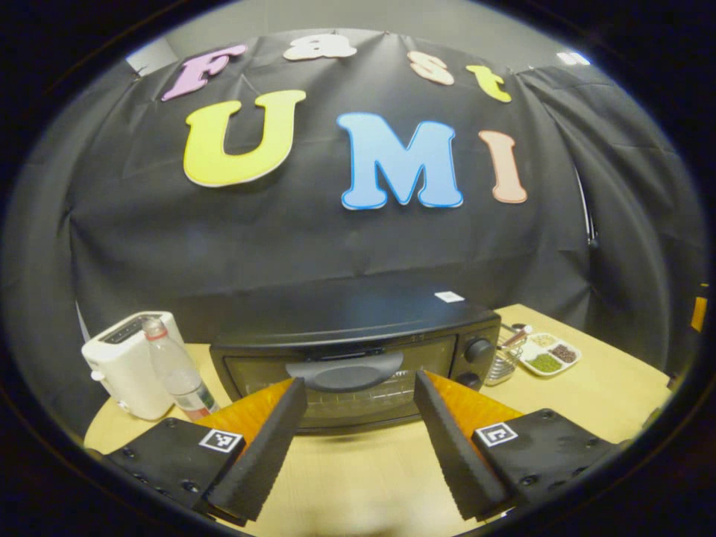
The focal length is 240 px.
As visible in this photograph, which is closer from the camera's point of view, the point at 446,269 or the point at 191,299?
the point at 191,299

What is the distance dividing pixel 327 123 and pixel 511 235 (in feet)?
2.469

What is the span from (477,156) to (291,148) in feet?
1.995

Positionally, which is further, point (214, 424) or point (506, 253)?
point (506, 253)

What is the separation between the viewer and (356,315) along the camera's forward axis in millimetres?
254

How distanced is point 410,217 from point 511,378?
52.5 centimetres

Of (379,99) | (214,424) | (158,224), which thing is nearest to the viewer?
(214,424)

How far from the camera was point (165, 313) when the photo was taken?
361 millimetres

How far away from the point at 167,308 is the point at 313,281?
463 mm

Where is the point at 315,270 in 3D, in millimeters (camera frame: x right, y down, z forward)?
(-111, 5, 618)

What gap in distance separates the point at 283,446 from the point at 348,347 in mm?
123

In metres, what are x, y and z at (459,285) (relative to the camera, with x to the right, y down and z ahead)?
(0.330, 0.060, 0.727)

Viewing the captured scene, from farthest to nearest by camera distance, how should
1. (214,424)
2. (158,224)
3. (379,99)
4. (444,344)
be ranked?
(379,99) → (158,224) → (444,344) → (214,424)

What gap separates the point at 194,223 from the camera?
51.6 cm

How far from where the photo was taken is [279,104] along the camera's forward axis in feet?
1.644

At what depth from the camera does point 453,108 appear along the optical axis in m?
0.629

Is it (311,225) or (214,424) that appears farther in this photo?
(311,225)

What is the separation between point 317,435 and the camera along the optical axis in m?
0.251

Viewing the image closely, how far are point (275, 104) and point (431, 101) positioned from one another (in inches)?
20.37

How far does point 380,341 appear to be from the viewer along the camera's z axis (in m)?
0.202

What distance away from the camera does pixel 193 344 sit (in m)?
0.529

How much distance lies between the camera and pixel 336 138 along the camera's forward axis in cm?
56.8

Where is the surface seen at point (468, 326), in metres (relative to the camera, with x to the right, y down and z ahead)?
(0.109, 0.064, 0.212)
